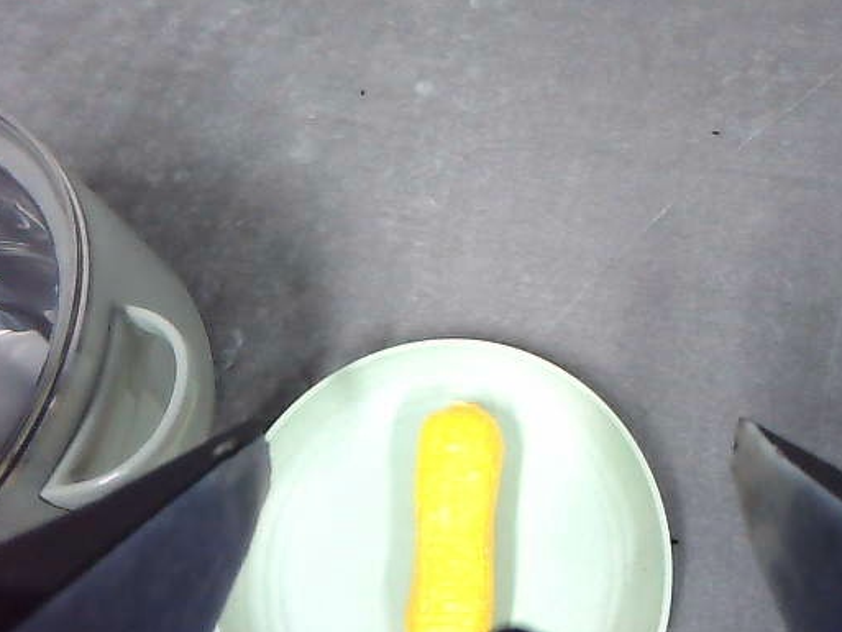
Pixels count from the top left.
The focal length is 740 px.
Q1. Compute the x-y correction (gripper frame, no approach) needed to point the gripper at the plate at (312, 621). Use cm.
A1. left 8.4 cm; down 18.4 cm

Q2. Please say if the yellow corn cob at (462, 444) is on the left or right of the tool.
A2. left

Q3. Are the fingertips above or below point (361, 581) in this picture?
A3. above

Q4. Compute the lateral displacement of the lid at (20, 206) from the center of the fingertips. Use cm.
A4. left 21.5 cm

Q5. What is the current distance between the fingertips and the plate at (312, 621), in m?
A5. 0.247 m

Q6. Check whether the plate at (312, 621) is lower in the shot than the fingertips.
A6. yes

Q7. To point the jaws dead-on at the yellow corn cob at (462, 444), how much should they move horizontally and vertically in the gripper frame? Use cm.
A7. left 1.7 cm; down 10.8 cm

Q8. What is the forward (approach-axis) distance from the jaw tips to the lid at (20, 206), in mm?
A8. 210 mm

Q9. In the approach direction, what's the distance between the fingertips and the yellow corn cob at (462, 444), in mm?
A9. 166 mm

